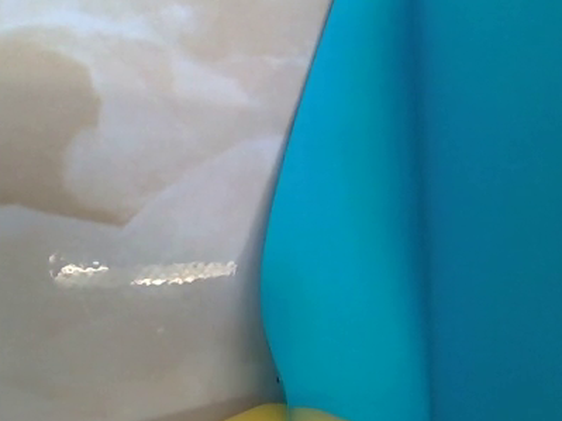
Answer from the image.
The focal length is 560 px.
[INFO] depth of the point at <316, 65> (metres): 0.103
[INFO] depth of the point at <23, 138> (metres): 0.078
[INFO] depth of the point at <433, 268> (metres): 0.110
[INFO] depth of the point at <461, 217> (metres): 0.104
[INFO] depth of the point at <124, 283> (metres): 0.083
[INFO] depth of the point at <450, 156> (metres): 0.106
